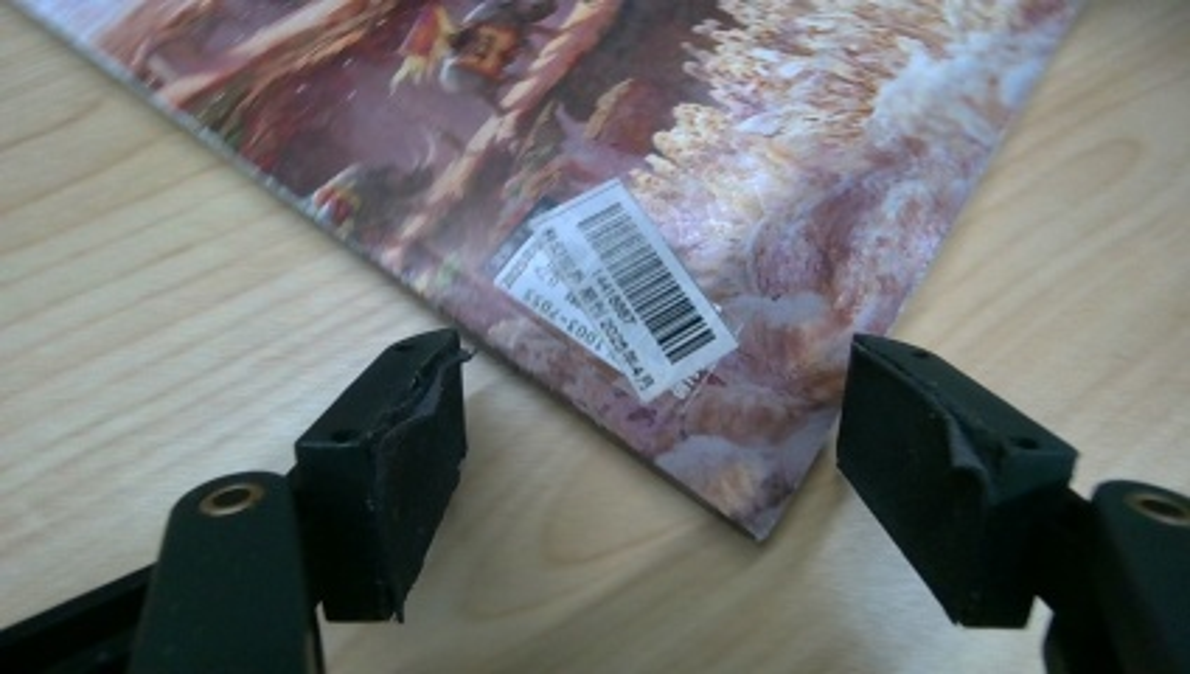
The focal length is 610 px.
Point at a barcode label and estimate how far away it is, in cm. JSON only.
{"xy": [618, 287], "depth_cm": 10.9}
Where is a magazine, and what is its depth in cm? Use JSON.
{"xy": [590, 181], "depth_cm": 11.7}
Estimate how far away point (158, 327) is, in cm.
11.0
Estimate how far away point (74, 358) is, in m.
0.107
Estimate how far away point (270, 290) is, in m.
0.114
